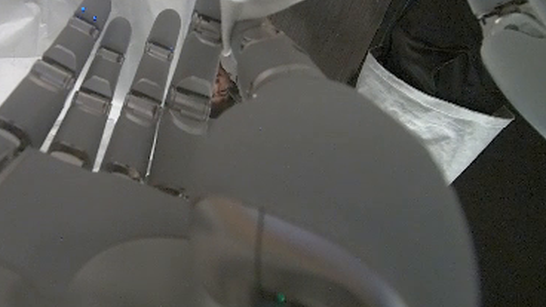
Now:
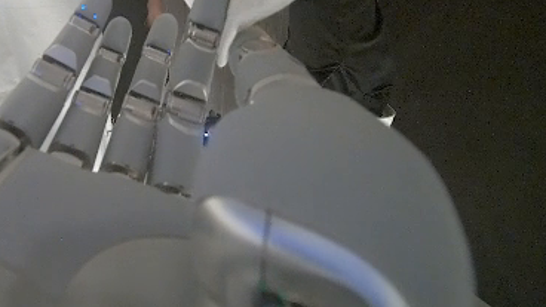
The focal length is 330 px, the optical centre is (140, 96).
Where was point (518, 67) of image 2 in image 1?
out of view
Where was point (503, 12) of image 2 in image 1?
out of view
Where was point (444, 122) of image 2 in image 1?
[533, 152]
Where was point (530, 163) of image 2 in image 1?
out of view
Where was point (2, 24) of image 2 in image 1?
out of view
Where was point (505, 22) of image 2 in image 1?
out of view
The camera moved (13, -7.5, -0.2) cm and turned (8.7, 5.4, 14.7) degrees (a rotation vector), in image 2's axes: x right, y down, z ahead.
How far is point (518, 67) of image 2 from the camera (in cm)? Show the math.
Same point in image 1: out of view, so can't triangulate
Depth ≈ 121.6 cm
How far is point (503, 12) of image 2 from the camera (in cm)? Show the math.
Same point in image 1: out of view, so can't triangulate
Depth ≈ 120.5 cm
